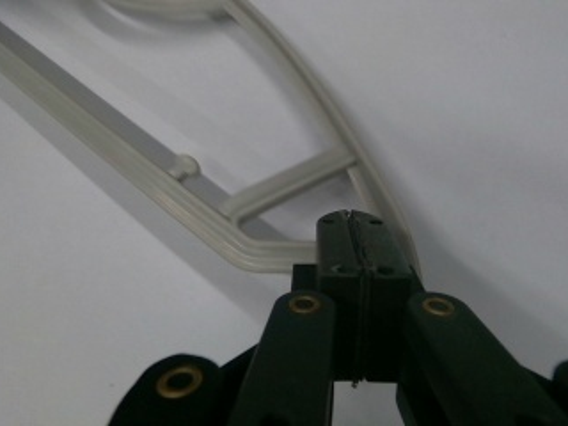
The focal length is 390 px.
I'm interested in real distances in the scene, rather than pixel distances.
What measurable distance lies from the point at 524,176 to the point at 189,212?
0.121 m

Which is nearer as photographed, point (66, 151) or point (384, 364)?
point (384, 364)

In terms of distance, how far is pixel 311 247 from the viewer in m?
0.113

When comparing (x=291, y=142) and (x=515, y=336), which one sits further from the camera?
(x=291, y=142)

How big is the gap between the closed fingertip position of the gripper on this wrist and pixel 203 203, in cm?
5.1

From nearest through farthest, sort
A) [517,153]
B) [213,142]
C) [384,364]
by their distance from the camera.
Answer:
1. [384,364]
2. [517,153]
3. [213,142]

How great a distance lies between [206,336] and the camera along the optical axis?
0.453 feet

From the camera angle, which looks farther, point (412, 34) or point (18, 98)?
point (18, 98)

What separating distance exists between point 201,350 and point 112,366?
33 mm

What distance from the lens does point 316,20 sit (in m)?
0.178

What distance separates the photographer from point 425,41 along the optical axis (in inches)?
6.45

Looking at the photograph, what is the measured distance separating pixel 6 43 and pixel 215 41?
0.378 feet

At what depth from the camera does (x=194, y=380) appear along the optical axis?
60 millimetres

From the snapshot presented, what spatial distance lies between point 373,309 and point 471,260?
6.9cm

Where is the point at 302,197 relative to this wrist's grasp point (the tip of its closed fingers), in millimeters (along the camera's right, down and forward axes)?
(-9, -12, 42)

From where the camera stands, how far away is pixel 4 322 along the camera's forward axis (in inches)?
6.15

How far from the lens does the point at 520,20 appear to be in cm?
15.8

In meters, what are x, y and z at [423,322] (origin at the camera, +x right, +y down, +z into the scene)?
(0.025, 0.020, 0.068)

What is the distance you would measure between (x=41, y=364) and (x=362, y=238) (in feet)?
0.427

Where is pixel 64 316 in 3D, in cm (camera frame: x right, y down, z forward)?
(-8.3, 3.9, 15.2)

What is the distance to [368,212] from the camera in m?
0.135

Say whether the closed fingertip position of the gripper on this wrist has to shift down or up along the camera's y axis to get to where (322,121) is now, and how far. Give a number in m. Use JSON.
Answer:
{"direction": "up", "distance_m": 0.044}

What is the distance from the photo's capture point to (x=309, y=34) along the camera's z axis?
177 mm

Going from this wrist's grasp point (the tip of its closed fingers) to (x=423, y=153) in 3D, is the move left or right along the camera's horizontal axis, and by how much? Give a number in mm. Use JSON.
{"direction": "right", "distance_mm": 38}

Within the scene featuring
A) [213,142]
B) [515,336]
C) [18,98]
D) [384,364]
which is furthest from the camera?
[18,98]

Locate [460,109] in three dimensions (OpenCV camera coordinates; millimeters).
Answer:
(71, -42, 149)

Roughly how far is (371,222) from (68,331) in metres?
0.120
